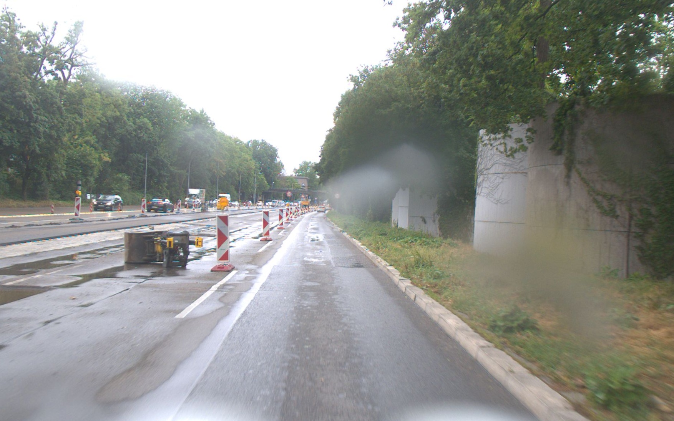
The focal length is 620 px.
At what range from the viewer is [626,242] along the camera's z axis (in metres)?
14.3

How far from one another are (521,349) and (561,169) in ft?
33.0

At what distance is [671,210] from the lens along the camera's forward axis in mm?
13879

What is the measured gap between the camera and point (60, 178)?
190 feet

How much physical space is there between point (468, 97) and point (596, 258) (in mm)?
4915

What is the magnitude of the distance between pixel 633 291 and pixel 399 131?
59.9 feet

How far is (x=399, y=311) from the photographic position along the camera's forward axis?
30.3 feet

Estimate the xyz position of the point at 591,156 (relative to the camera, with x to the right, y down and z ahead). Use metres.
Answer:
(6.01, -1.21, 14.69)

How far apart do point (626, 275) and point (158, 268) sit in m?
10.7

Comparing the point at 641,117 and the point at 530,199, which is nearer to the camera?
the point at 641,117

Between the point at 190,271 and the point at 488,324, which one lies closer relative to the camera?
the point at 488,324

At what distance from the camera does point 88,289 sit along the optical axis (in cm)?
1061

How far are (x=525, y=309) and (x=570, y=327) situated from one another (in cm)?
54

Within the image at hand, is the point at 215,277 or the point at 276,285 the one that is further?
the point at 215,277

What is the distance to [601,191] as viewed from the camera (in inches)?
575

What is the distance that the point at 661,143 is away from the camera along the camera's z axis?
14005mm

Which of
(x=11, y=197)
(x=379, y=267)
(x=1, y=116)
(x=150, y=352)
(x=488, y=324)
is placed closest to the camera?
(x=150, y=352)

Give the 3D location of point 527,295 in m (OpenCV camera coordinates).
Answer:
(2.92, 1.24, 9.56)

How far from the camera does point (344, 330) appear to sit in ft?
25.6

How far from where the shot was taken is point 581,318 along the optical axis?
25.1 feet

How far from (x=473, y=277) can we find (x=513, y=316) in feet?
16.0

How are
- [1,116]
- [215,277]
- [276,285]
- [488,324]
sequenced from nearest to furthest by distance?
[488,324] → [276,285] → [215,277] → [1,116]

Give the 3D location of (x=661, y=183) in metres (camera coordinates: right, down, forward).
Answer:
(7.29, -0.58, 14.00)
